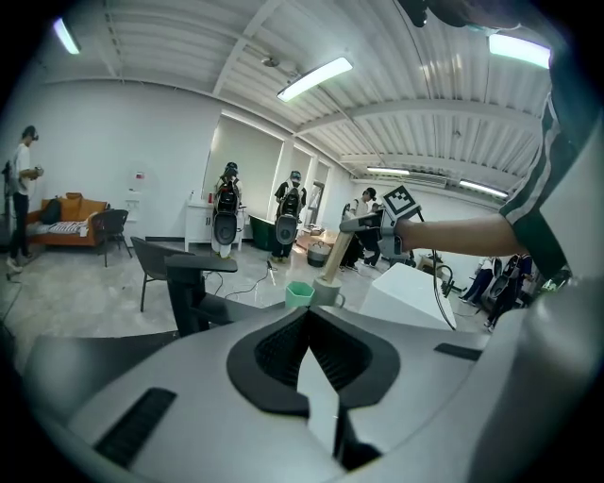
Operator: Seen from the camera, which is farther off, the black faucet at pixel 193,284 or the spot at pixel 418,159?
Robot: The spot at pixel 418,159.
Operator: Where along the depth axis is the spot at pixel 307,168, counting from the camera? (Unit: meters)
Robot: 3.82 m.
Operator: Please give distance of the black faucet at pixel 193,284 from the spot at pixel 418,159. (Unit: meters)
Robot: 4.07 m.
Operator: At what distance from the camera does the spot at pixel 385,144 appear? (Unit: meters)
Robot: 2.64 m.
Operator: For this image, determine the depth of the spot at pixel 381,218. (Unit: meters)
Robot: 0.30 m.
